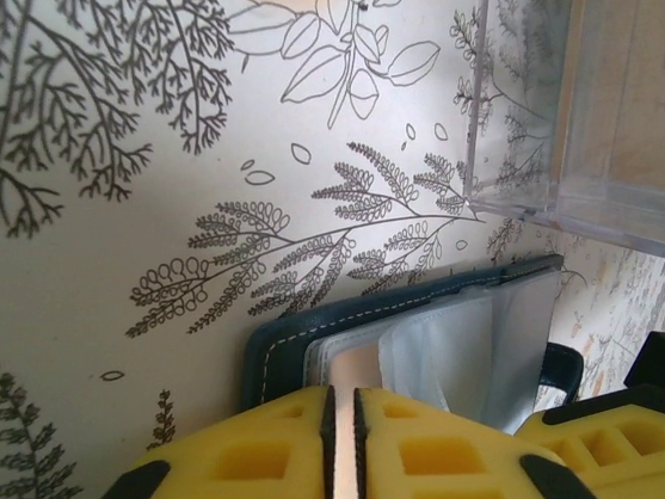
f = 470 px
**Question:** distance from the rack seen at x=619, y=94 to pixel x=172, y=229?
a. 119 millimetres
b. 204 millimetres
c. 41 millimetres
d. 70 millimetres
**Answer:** a

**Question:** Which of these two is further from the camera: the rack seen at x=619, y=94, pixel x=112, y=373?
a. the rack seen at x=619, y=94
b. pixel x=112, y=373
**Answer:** a

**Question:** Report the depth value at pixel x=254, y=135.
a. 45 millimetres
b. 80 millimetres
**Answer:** b

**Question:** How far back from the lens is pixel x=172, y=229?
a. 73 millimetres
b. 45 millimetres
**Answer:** a

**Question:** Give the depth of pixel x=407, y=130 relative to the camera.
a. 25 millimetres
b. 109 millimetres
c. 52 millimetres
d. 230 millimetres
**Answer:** b

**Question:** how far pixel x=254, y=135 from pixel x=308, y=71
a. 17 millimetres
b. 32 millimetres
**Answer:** a

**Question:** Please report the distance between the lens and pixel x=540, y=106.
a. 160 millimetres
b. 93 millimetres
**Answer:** a

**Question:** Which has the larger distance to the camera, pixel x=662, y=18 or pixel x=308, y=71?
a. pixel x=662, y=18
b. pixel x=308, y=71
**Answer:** a

